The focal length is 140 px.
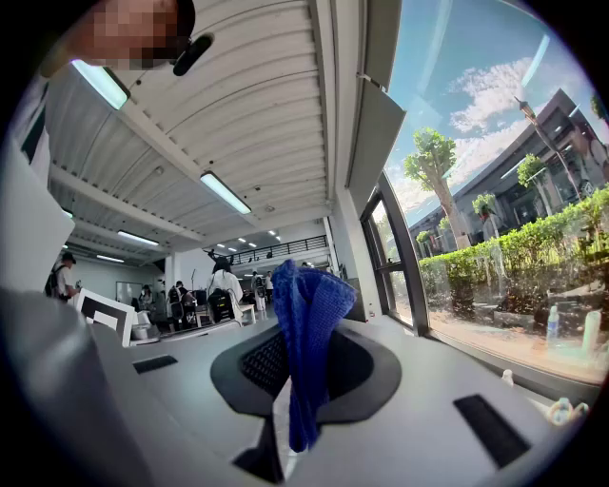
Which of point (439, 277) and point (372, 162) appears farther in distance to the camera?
point (372, 162)

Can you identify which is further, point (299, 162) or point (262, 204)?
point (262, 204)

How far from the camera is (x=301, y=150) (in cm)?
193.8

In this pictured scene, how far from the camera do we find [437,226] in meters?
0.908

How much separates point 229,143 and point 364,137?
1673 millimetres

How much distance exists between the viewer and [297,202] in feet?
10.921

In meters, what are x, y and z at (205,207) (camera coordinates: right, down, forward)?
(-2.243, -0.779, 2.631)

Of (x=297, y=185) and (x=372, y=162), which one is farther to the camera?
(x=297, y=185)

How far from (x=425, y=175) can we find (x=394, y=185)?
16.63 inches

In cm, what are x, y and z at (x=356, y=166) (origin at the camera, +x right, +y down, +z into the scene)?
(66.4, -108.9, 182.2)

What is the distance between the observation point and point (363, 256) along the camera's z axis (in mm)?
2162

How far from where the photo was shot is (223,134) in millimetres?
1363

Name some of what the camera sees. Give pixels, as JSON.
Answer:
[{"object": "blue cloth", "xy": [309, 333]}]

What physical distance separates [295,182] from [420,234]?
2266 mm

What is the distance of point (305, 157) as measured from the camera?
2083mm

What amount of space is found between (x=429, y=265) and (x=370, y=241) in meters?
1.173

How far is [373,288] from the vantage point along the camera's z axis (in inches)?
79.92

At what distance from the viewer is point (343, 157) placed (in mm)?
1855
